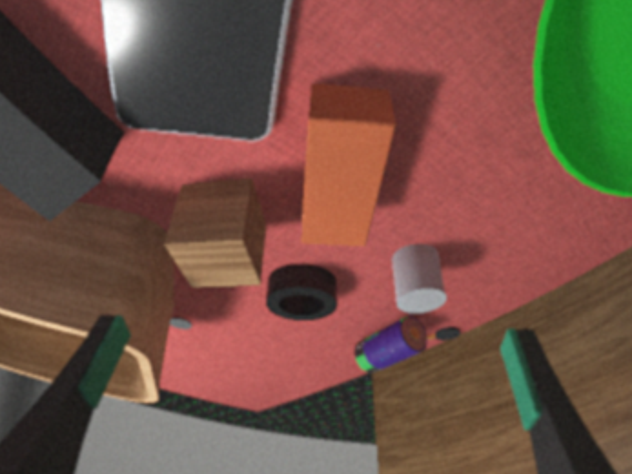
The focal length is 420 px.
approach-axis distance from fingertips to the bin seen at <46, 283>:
0.068 meters.
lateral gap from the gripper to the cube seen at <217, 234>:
Left by 0.055 meters.
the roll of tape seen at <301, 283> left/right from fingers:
Left by 0.024 meters.
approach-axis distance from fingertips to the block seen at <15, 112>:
0.064 meters.
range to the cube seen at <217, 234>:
0.192 meters.
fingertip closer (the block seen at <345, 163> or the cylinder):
The block.
